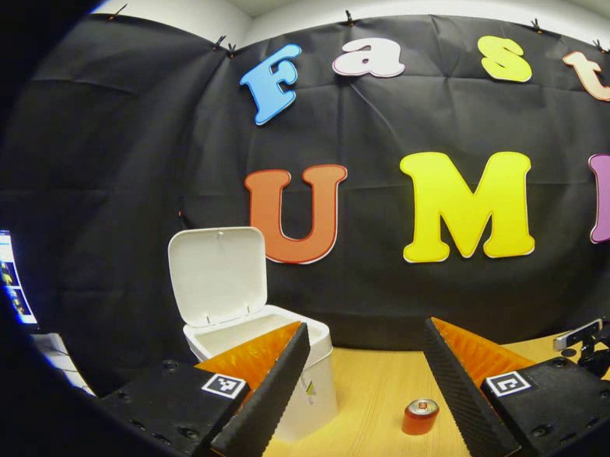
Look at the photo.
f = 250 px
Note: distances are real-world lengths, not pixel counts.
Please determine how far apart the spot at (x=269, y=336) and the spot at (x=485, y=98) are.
787 mm
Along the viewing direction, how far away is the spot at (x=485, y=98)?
472 mm
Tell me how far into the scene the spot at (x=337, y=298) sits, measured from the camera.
654 mm
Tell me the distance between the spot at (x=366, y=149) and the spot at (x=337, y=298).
465 mm
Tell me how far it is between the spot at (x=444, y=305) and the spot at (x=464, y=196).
327 mm
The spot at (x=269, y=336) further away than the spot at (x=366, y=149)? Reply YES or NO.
NO
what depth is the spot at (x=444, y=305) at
537 mm
